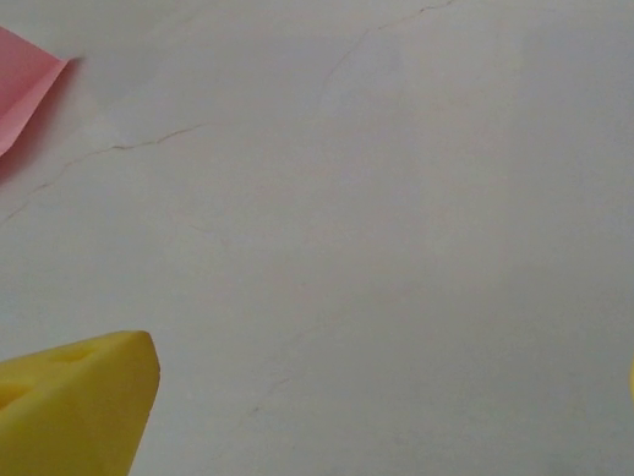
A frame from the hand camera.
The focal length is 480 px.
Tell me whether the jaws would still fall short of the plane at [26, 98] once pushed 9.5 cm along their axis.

Yep

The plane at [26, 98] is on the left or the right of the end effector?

left

